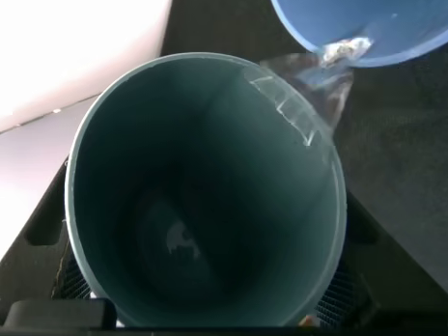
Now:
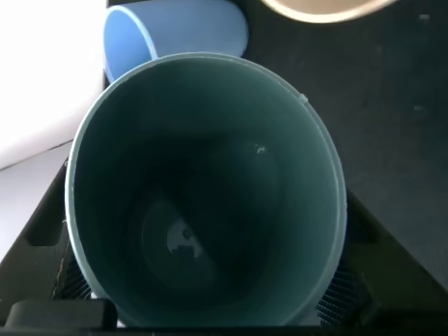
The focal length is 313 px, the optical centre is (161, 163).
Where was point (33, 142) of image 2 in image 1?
[71, 88]
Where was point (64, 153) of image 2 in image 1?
hidden
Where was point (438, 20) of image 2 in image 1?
out of view
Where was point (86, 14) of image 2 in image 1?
out of view
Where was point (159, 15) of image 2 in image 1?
out of view
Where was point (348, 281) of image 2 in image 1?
on the gripper
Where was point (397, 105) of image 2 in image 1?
out of view
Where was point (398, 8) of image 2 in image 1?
out of view
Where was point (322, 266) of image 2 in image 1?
on the gripper
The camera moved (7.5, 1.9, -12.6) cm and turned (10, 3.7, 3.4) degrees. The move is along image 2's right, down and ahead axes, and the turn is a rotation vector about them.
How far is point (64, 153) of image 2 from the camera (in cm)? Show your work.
In image 1: hidden, so can't triangulate
Depth: about 64.1 cm
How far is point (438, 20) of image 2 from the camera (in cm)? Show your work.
In image 1: out of view, so can't triangulate
Depth: about 15.4 cm
